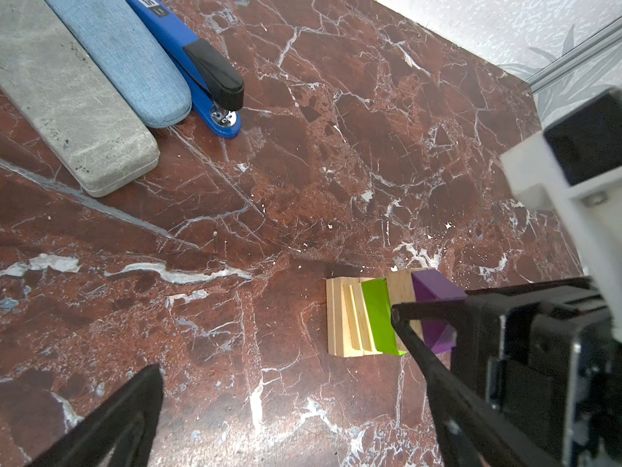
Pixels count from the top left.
Q1. the 3d offset from hand to the blue stapler at (205, 77) in hand frame
Answer in cm.
A1. Left by 8.4 centimetres, up by 9.9 centimetres, forward by 22.5 centimetres

Q2. What lateral offset do the fingertips have to make up to be aligned with the lime-green brick at (380, 315), in cm?
A2. Right by 7.7 centimetres

Q3. Camera-to-lime-green brick at (380, 315) range, in cm?
A3. ~23.7 centimetres

